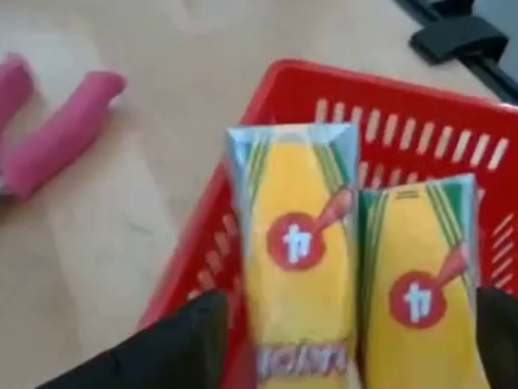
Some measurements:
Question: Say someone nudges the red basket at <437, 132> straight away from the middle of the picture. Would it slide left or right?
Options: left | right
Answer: right

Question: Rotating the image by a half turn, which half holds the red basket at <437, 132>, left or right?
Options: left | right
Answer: left

